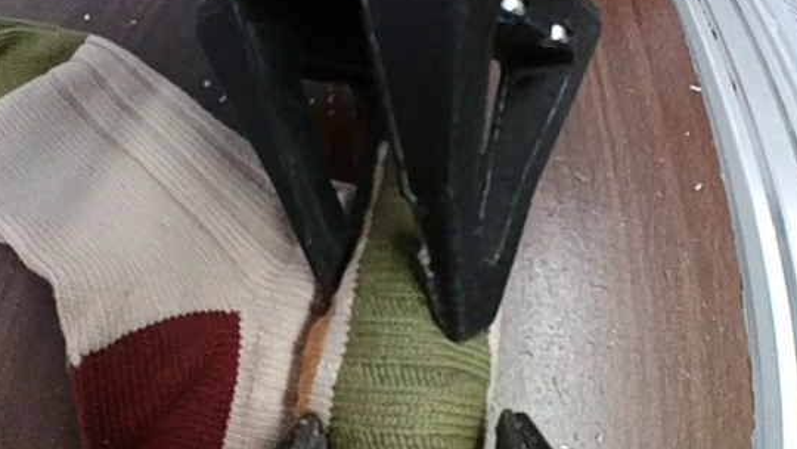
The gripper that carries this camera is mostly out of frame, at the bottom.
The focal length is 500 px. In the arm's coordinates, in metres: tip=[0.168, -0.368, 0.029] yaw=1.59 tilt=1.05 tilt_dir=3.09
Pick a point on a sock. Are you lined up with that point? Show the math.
Sock: pixel (74, 155)
Where the gripper would land, going straight down: (412, 434)
Gap right in the image ≈ -0.102 m
Gap up in the image ≈ 0.068 m
Image right, in the arm's axes = (cos(yaw), sin(yaw)) = (cos(1.59), sin(1.59)) = (-0.019, 1.000)
Image up, in the arm's axes = (-sin(yaw), cos(yaw)) = (-1.000, -0.019)
Move = gap right × image right + gap up × image up = -0.102 × (-0.019, 1.000) + 0.068 × (-1.000, -0.019) = (-0.066, -0.103) m
Target = tip + move = (0.168, -0.368) + (-0.066, -0.103) = (0.102, -0.471) m
Length of the move = √((-0.066)² + (-0.103)²) = 0.122 m
Lined up (within 0.02 m)? 0.122 ≥ 0.02, so no
